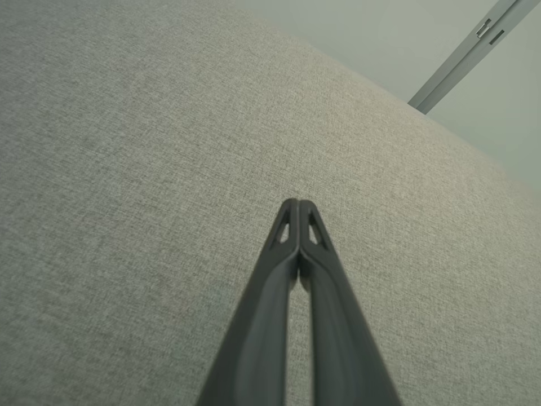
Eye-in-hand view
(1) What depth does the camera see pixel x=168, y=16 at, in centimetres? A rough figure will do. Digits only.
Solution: 25
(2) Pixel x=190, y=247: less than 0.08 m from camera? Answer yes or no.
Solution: No
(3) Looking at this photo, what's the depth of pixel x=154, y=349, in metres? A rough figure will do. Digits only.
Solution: 0.12
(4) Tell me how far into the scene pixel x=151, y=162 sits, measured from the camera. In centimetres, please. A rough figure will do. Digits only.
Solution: 16
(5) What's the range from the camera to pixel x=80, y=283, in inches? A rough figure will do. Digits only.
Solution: 5
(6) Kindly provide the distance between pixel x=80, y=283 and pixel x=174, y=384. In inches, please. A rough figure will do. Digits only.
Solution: 2
